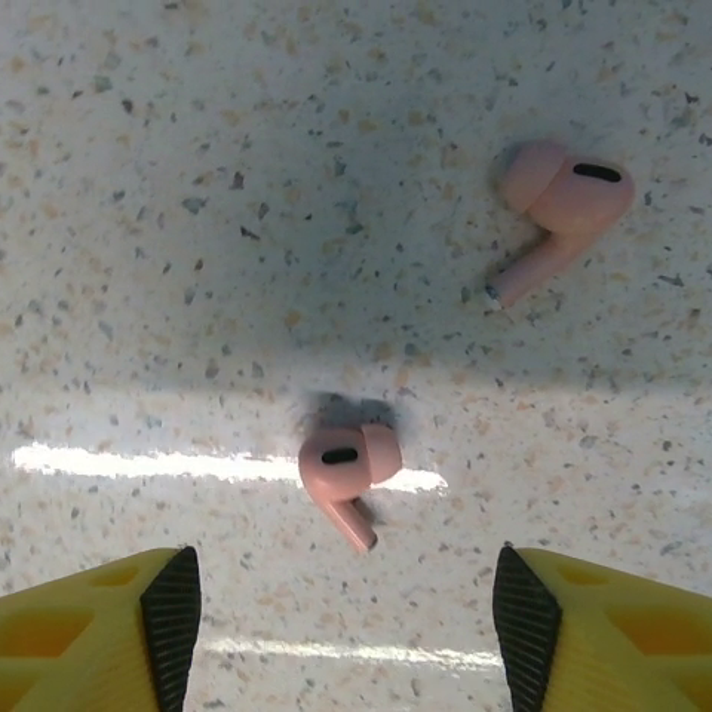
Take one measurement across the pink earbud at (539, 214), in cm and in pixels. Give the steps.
Physical size ≈ 2.1 cm
Opposite edges: (505, 177), (577, 256)
Size in the image = √((577 − 505)² + (256 − 177)²) = 107 px
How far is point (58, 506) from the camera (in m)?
0.136
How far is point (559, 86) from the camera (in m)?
0.106
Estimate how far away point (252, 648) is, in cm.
14.8
